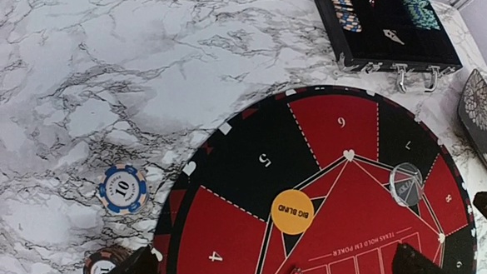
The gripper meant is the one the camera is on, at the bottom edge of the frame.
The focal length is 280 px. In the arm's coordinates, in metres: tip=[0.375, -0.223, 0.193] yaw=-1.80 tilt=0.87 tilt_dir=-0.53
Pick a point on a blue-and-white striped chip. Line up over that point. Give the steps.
Blue-and-white striped chip: at (122, 188)
Going straight down, the gripper lands at: (213, 241)
Offset right in the picture ~ -0.081 m
Offset up in the picture ~ 0.040 m
Picture right, in the arm's axes = (cos(yaw), sin(yaw)) = (cos(-1.80), sin(-1.80)) = (-0.227, -0.974)
Picture up, in the arm's axes = (-sin(yaw), cos(yaw)) = (0.974, -0.227)
Move = offset right * picture right + offset up * picture up = -0.081 * (-0.227, -0.974) + 0.040 * (0.974, -0.227) = (0.057, 0.070) m
New position = tip + move = (0.375, -0.223) + (0.057, 0.070) = (0.432, -0.153) m
Distance to move = sqrt(0.057**2 + 0.070**2) = 0.090 m
Lined up already (within 0.02 m)? 0.090 >= 0.02, so no
